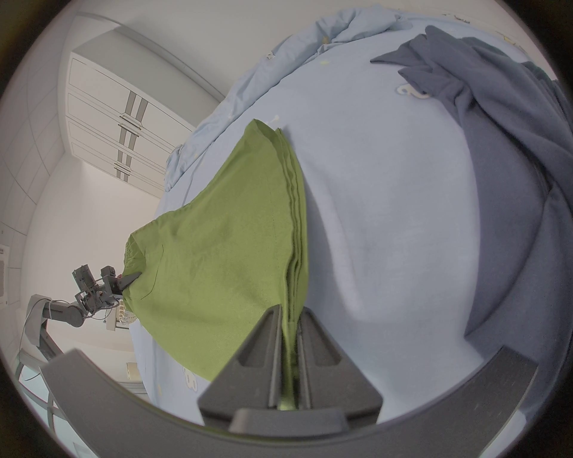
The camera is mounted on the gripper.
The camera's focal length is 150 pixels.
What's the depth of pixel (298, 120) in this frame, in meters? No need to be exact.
0.18 meters
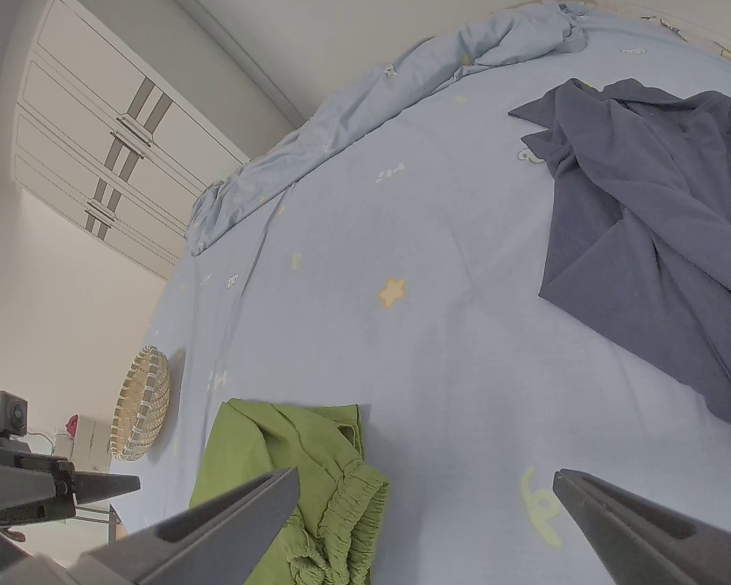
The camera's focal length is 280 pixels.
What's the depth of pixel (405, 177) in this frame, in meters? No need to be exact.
0.40 meters
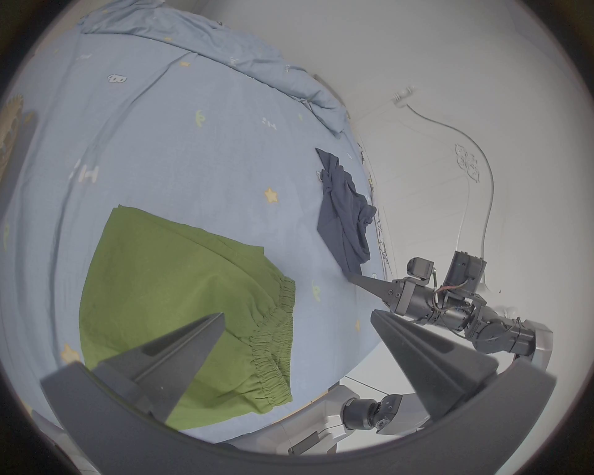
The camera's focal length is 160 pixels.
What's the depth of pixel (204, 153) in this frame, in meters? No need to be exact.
0.24 meters
